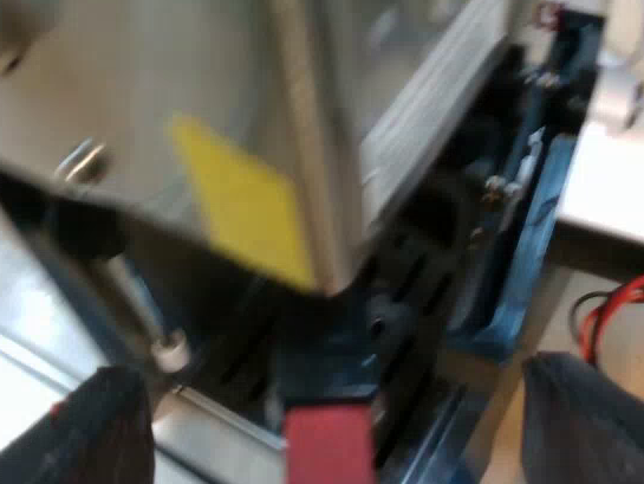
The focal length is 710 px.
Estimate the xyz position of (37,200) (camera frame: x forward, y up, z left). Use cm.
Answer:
(21.8, 1.3, 8.6)

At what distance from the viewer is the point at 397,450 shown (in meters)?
0.300

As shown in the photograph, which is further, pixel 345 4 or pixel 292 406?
pixel 292 406

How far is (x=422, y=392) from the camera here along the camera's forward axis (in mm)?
317

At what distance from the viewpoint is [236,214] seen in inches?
5.71

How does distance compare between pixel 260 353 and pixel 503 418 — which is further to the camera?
pixel 503 418

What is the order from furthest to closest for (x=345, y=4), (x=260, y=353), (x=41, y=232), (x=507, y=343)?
(x=260, y=353) → (x=41, y=232) → (x=507, y=343) → (x=345, y=4)

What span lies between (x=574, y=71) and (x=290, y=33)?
14.7cm

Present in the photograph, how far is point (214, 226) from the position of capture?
154mm

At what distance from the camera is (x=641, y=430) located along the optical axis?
91 mm

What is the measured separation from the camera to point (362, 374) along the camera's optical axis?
151mm

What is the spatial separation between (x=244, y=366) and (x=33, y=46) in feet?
0.683

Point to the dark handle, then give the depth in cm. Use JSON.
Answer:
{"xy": [324, 365], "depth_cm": 15.4}

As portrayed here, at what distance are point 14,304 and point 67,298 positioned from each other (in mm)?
132

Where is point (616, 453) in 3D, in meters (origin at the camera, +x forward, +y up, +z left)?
(0.087, -0.026, -0.036)

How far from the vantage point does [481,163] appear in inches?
8.44

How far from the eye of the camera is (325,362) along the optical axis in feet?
0.507

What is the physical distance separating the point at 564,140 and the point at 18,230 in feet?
0.555
